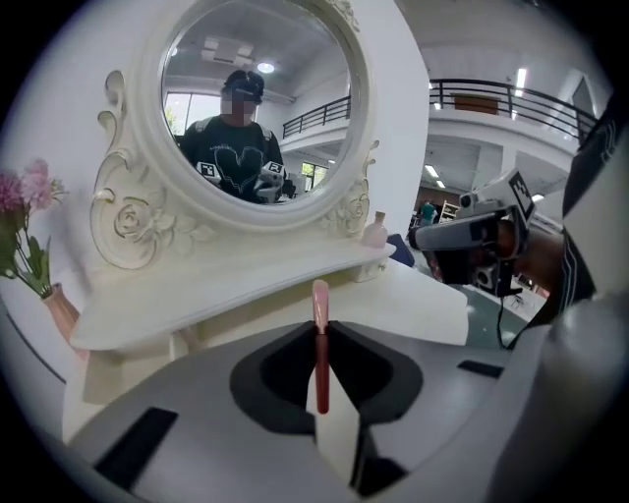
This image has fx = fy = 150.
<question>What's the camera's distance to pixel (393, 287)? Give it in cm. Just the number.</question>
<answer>40.7</answer>
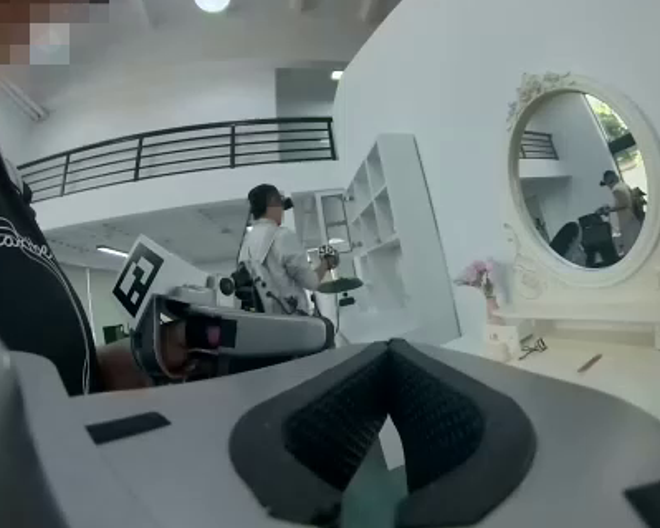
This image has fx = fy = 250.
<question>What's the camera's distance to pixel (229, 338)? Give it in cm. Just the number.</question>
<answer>17.7</answer>
